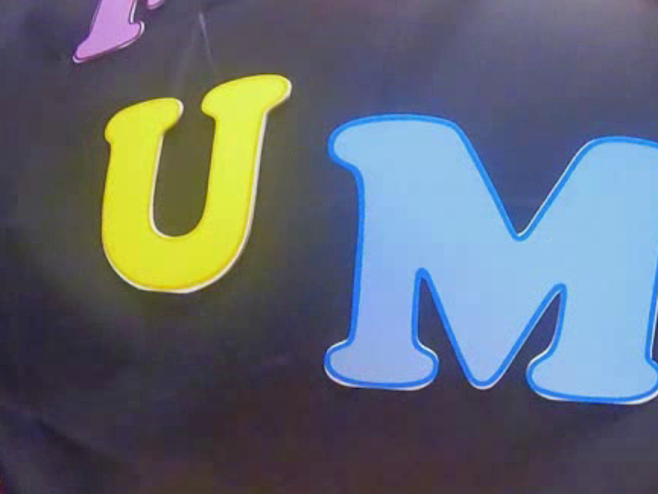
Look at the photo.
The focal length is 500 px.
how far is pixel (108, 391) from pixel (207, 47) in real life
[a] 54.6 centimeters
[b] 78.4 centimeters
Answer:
a
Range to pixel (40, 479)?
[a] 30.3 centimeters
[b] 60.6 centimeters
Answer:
b
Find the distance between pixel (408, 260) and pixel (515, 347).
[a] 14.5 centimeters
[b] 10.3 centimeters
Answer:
a
